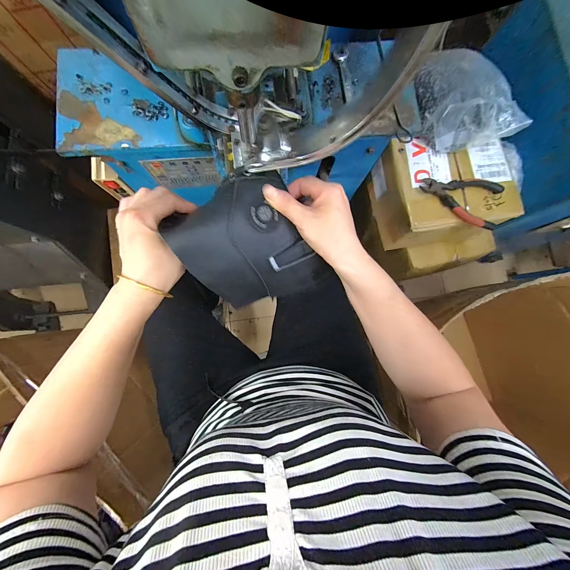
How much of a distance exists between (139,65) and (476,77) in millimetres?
530

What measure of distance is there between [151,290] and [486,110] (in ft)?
1.920

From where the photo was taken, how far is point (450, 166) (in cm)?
46.5

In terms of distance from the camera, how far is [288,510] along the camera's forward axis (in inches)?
6.49

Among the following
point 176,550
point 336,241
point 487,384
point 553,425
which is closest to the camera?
point 176,550

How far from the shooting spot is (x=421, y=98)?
1.443ft

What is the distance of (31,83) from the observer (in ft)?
1.702

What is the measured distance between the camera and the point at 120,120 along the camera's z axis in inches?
15.13

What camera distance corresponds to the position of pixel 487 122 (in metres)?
0.418

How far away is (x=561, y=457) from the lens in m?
0.893

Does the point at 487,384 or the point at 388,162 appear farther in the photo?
the point at 487,384

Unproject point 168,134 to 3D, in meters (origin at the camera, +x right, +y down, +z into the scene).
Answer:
(-0.183, -0.235, 0.381)

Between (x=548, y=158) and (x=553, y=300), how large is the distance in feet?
1.947

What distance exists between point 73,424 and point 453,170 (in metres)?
0.671

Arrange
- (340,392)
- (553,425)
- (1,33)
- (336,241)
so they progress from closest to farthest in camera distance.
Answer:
(336,241)
(340,392)
(1,33)
(553,425)

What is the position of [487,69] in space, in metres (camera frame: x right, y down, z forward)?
(0.355, -0.378, 0.425)

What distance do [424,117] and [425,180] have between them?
0.368ft

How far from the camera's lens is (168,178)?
1.524ft

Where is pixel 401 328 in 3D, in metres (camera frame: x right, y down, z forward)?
(0.128, 0.048, 0.269)

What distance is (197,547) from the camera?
152mm

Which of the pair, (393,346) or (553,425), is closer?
(393,346)

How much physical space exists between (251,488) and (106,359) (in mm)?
181

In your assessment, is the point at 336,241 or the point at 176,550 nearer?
the point at 176,550
